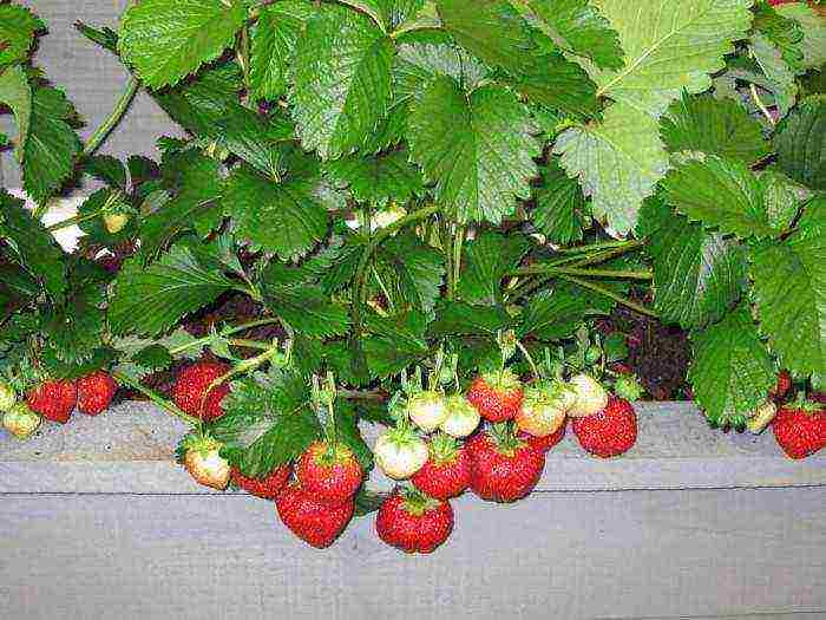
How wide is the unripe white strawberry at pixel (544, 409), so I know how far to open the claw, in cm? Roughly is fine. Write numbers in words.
Two centimetres
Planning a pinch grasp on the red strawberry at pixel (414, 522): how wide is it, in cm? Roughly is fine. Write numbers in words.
Four centimetres
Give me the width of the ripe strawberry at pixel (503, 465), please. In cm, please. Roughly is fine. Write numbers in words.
Four centimetres
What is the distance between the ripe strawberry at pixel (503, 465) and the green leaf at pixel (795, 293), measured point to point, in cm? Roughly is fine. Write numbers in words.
Fifteen centimetres
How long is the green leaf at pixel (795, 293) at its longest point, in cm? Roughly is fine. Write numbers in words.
Seven centimetres
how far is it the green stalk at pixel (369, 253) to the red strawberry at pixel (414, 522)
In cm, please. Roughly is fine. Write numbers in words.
Thirteen centimetres
